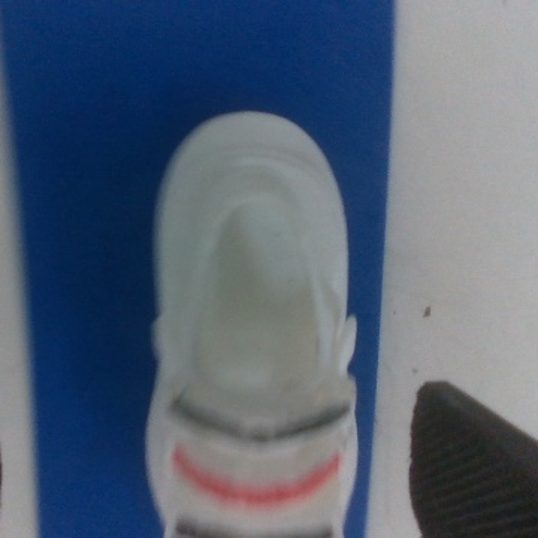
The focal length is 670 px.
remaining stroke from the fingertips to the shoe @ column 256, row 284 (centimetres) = 5.3
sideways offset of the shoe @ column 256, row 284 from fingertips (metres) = right by 0.014
